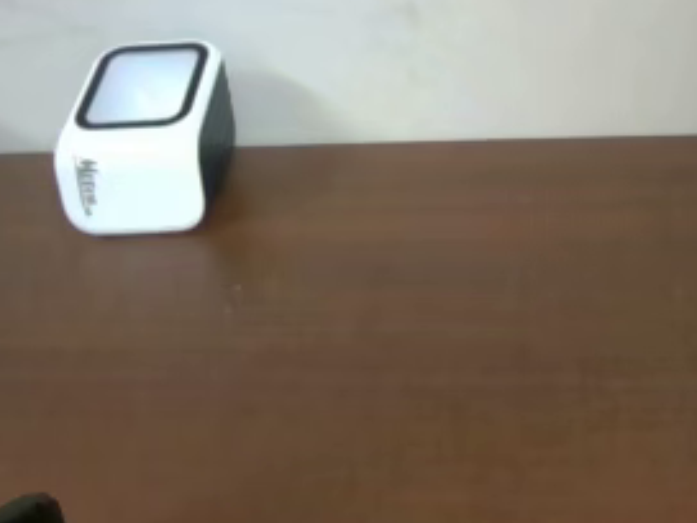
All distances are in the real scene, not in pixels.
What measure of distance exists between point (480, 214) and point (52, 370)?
0.256 m

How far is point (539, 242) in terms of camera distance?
19.01 inches

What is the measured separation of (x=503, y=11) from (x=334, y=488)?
1.230ft

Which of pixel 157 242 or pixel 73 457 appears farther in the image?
pixel 157 242

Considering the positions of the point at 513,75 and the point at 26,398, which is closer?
the point at 26,398

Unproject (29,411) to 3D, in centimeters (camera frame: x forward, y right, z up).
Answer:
(41.4, -14.4, -6.9)

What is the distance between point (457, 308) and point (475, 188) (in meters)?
0.142

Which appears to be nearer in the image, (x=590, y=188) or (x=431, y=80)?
(x=590, y=188)

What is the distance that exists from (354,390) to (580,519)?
0.124 meters

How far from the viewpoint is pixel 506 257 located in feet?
1.554

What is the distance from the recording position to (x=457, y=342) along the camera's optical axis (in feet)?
1.345

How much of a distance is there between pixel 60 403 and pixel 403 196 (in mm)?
247

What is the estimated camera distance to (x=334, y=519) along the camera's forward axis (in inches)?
12.87

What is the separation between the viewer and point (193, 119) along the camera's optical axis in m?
0.534

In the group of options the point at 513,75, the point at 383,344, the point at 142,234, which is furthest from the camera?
the point at 513,75

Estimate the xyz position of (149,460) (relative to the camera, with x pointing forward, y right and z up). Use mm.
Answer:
(371, -81, -84)

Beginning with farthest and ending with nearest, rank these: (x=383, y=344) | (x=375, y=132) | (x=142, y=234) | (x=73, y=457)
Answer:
(x=375, y=132) → (x=142, y=234) → (x=383, y=344) → (x=73, y=457)

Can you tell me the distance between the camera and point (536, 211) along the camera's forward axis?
20.27 inches

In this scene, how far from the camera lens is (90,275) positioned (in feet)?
1.704

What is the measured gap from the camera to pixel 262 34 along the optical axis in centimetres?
62.1

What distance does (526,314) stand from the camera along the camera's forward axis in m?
0.423

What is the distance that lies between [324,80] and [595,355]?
332 mm

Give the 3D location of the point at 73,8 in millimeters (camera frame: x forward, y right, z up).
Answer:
(641, -197, 186)
